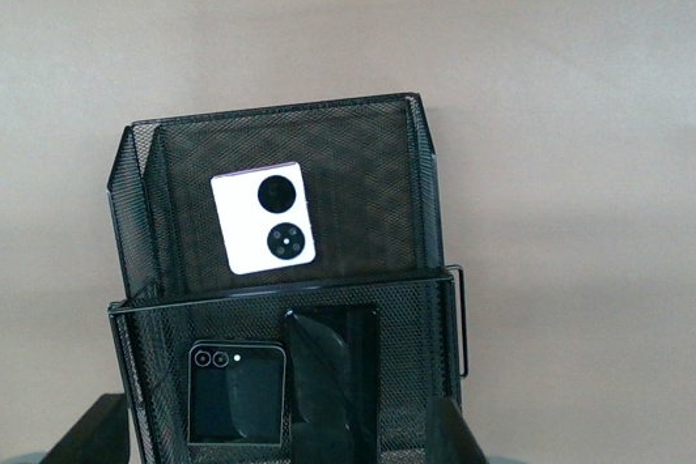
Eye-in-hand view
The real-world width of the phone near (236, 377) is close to 7.1 cm.
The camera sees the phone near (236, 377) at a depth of 38.0 cm.
